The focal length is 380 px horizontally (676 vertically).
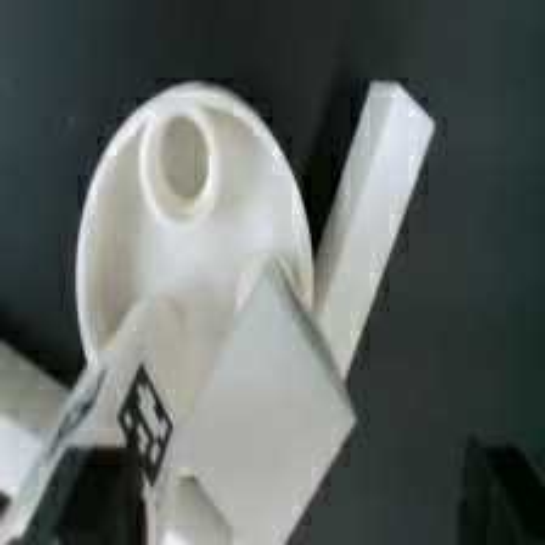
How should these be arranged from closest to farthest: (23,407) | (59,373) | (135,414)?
(135,414) → (23,407) → (59,373)

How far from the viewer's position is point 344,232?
17.6 cm

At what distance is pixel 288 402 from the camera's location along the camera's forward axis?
0.101 meters

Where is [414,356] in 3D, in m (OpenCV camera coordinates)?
(0.079, 0.029, 0.221)

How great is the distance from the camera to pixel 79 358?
19.5cm

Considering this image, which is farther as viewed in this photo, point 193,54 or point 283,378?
point 193,54

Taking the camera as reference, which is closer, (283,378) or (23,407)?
(283,378)

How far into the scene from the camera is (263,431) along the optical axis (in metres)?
0.101

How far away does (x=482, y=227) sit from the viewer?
8.42 inches

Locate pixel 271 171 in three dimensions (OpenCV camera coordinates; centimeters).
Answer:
(-0.2, -2.6, 18.1)

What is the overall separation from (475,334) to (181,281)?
0.167m

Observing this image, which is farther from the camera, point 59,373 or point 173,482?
point 59,373

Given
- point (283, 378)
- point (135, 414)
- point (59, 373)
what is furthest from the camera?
point (59, 373)

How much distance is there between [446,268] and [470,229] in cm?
1.8

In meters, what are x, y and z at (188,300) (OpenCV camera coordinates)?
(-0.042, 0.009, 0.186)

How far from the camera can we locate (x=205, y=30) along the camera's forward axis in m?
0.180

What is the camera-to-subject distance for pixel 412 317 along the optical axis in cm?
21.7

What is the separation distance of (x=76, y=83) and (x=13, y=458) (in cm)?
9.8

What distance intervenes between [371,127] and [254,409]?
110 millimetres

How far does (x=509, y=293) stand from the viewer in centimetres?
22.3

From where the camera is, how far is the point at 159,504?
5.25 inches

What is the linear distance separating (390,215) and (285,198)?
0.048 m

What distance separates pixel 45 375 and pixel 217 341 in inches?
3.38
